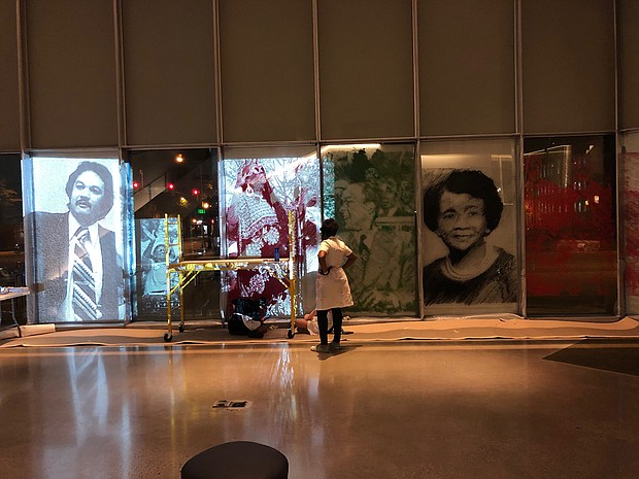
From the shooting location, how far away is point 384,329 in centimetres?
799

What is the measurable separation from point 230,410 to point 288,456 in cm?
107

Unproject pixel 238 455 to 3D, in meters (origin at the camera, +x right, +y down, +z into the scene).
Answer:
(-0.38, 1.02, 2.58)

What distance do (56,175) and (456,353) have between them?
6.69m

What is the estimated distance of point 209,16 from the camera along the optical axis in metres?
8.48

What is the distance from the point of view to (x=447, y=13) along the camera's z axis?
8.38 m

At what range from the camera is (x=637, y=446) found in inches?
151

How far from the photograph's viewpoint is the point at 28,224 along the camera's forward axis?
8664 mm

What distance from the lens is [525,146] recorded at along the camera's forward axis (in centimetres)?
845

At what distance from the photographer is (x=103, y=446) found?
4070 mm

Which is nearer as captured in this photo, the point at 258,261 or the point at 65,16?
the point at 258,261

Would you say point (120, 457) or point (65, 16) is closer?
point (120, 457)

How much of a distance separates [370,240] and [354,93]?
90.4 inches

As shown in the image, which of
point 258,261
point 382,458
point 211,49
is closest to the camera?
point 382,458

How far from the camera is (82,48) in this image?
28.1 feet

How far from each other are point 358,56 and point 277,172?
2180 mm

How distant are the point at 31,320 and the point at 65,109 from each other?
11.1ft

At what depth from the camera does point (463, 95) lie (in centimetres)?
843

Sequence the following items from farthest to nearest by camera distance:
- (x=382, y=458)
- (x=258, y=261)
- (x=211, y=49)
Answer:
1. (x=211, y=49)
2. (x=258, y=261)
3. (x=382, y=458)

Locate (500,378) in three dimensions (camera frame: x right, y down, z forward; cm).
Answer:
(180, 139, 547)

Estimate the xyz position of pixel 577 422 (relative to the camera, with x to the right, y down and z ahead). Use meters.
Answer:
(2.02, 1.43, 4.28)

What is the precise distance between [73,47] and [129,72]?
3.09 feet
